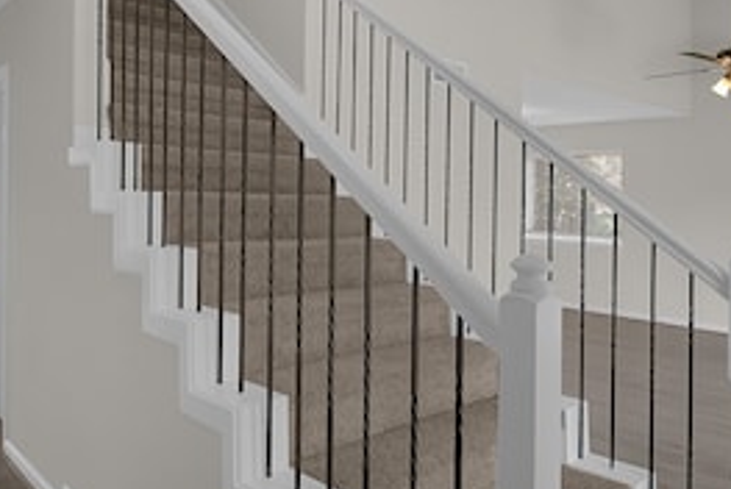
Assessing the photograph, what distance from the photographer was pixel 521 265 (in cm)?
115

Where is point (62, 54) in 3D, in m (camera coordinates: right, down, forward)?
(-1.15, -0.75, 2.90)

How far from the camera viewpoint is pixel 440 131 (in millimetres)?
4040

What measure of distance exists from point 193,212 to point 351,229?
705mm

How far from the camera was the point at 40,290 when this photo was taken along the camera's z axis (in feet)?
10.3

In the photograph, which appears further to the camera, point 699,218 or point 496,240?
point 699,218

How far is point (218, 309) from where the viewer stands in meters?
2.09

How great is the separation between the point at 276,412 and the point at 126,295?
781 mm

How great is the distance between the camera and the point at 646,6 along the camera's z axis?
18.5 ft

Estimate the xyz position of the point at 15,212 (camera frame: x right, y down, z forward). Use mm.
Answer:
(-1520, -163, 3413)

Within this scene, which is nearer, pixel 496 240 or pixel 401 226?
pixel 401 226

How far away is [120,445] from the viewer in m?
2.50

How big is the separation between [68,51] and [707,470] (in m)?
3.35

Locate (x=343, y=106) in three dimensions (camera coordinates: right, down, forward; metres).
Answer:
(-0.09, -0.70, 3.59)

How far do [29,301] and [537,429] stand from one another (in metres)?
2.70

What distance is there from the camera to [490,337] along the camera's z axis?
1.19m

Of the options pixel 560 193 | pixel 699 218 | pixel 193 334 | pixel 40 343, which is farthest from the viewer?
pixel 560 193

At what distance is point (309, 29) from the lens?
344 centimetres

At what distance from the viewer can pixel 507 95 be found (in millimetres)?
4376

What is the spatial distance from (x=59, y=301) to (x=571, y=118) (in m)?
5.62

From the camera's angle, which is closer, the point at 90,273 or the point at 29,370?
the point at 90,273

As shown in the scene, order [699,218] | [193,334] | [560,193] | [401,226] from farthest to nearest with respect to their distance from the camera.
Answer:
[560,193] > [699,218] > [193,334] > [401,226]

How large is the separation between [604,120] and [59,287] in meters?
6.03
